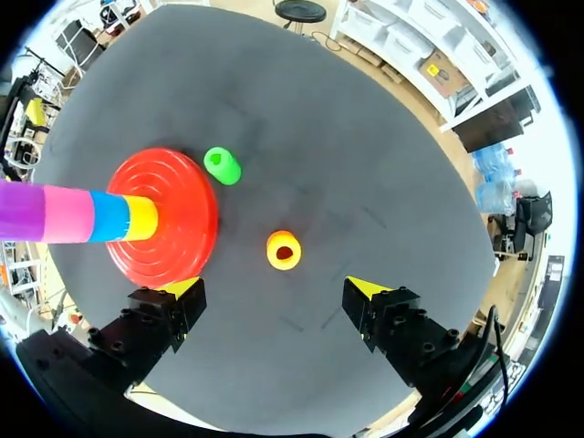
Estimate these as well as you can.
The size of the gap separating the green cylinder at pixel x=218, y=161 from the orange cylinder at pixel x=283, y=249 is 6.7cm.
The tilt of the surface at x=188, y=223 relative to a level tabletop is 4 degrees.
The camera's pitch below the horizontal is 86 degrees.
